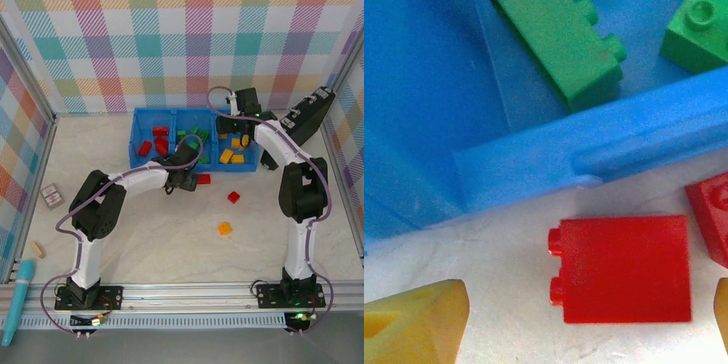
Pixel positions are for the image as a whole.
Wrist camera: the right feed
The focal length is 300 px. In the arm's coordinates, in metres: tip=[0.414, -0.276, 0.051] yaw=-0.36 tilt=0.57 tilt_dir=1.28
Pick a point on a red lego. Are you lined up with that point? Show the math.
Red lego: pixel (618, 269)
Going straight down, the gripper lands at: (590, 295)
Gap right in the image ~ 0.009 m
Gap up in the image ~ 0.009 m
Image right, in the arm's axes = (cos(yaw), sin(yaw)) = (cos(-0.36), sin(-0.36)) = (0.936, -0.352)
Image up, in the arm's axes = (-sin(yaw), cos(yaw)) = (0.352, 0.936)
Move = gap right * image right + gap up * image up = 0.009 * (0.936, -0.352) + 0.009 * (0.352, 0.936) = (0.012, 0.005) m
Target = tip + move = (0.414, -0.276) + (0.012, 0.005) = (0.426, -0.271) m
Distance to move = sqrt(0.012**2 + 0.005**2) = 0.013 m
Lined up (within 0.02 m)? 0.013 < 0.02, so yes
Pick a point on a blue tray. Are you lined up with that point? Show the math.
Blue tray: pixel (654, 137)
Going straight down, the gripper lands at: (590, 295)
Gap right in the image ~ 0.016 m
Gap up in the image ~ 0.041 m
Image right, in the arm's axes = (cos(yaw), sin(yaw)) = (cos(-0.36), sin(-0.36)) = (0.936, -0.352)
Image up, in the arm's axes = (-sin(yaw), cos(yaw)) = (0.352, 0.936)
Move = gap right * image right + gap up * image up = 0.016 * (0.936, -0.352) + 0.041 * (0.352, 0.936) = (0.029, 0.033) m
Target = tip + move = (0.414, -0.276) + (0.029, 0.033) = (0.443, -0.243) m
Distance to move = sqrt(0.029**2 + 0.033**2) = 0.044 m
Lined up (within 0.02 m)? 0.044 >= 0.02, so no
